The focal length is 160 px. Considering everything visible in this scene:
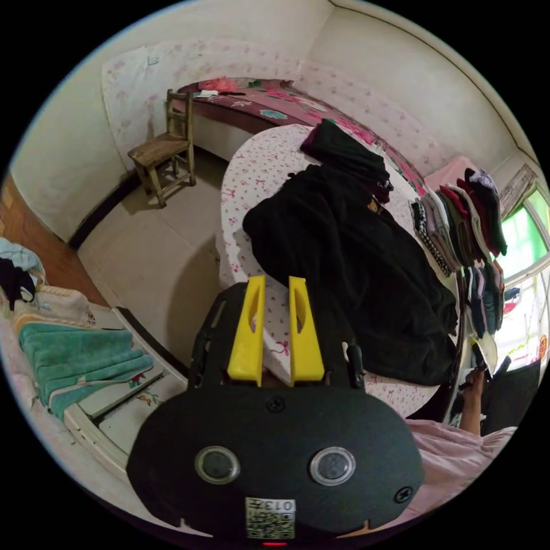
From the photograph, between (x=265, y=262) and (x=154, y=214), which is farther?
(x=154, y=214)

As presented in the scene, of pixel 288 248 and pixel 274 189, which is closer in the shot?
pixel 288 248

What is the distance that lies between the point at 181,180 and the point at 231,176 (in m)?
1.241

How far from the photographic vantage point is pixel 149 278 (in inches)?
37.71

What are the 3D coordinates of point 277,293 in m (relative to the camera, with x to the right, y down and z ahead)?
(0.000, 0.026, 0.293)

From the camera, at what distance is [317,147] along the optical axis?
17.24 inches

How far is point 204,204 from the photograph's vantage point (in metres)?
1.252

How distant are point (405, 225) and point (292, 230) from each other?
2.070 feet

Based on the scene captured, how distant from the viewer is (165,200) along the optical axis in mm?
1168

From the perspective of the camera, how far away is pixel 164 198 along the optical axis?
1173 mm

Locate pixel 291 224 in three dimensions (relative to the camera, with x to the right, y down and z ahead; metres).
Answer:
(0.024, -0.095, 0.271)

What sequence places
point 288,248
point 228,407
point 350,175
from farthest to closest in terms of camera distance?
point 350,175 > point 288,248 > point 228,407

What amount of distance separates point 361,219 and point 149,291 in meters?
1.290

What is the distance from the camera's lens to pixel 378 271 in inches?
13.57

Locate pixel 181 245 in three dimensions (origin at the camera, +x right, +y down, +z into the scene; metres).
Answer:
(-0.739, -0.259, 1.097)

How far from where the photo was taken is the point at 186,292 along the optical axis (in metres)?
1.017

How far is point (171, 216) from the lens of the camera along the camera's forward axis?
45.06 inches

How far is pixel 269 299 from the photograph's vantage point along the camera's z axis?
28.4 cm

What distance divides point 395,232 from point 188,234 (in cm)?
131.5

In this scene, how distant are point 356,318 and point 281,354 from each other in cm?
17.1

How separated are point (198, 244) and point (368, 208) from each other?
1.143m

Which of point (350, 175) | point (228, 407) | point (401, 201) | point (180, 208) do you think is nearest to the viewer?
point (228, 407)

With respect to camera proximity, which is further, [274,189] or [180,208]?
[180,208]
